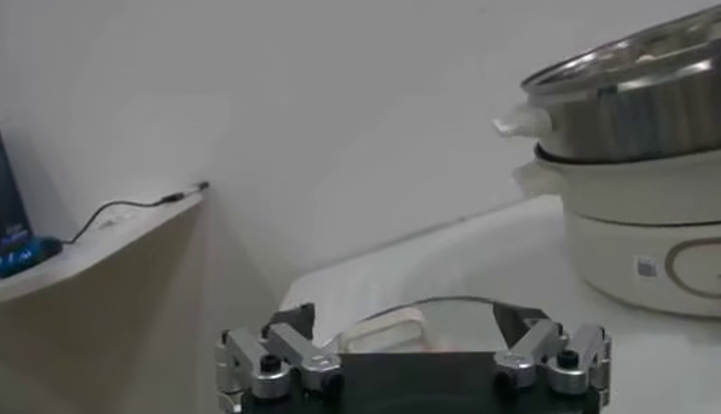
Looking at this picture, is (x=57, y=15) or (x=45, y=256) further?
(x=57, y=15)

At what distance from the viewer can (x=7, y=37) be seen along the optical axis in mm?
765

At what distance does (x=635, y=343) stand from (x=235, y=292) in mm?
682

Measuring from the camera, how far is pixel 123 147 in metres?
0.798

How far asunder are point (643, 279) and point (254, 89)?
62.6 cm

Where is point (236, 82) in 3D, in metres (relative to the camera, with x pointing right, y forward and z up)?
(-0.206, 0.753, 0.207)

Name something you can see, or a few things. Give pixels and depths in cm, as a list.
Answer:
- lid [412, 320]: 41.2 cm

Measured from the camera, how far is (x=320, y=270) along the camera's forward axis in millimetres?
814

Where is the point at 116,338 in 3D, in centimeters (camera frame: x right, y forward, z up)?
(-48.2, 90.3, -26.0)

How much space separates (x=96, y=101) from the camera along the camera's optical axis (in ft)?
2.560

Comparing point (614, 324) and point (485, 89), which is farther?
point (485, 89)

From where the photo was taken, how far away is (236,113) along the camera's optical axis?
76.6cm

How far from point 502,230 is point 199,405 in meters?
0.705

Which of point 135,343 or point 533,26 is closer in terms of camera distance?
point 533,26

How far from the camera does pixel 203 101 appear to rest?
0.766 metres

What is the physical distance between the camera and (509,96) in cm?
72.3

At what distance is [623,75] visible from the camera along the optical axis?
12.09 inches

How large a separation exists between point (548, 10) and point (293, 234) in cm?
56.4
